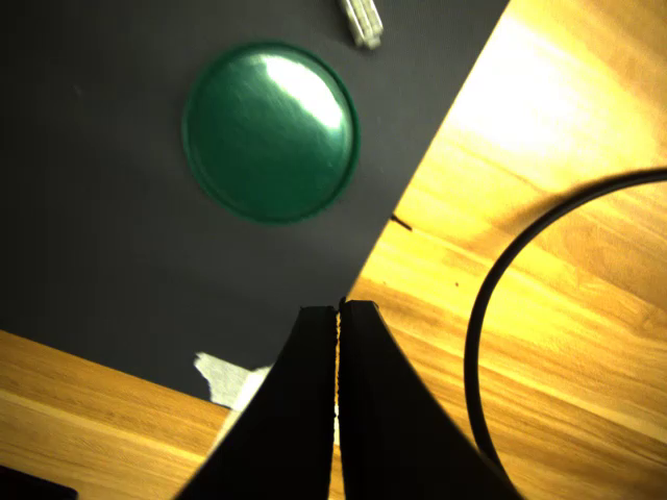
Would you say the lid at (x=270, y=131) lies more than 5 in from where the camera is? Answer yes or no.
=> Yes.
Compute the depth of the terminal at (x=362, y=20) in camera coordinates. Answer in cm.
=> 26.7 cm.
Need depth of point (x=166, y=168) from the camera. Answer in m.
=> It's 0.293 m away.
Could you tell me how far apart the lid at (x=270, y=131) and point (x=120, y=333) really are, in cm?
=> Somewhere around 12.4 cm.
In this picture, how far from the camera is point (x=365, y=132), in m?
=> I'd say 0.293 m.
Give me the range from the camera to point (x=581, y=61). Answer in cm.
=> Point (x=581, y=61) sits about 28.7 cm away.
